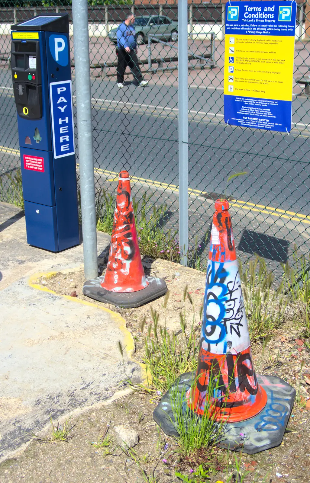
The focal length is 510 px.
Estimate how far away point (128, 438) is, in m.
2.695
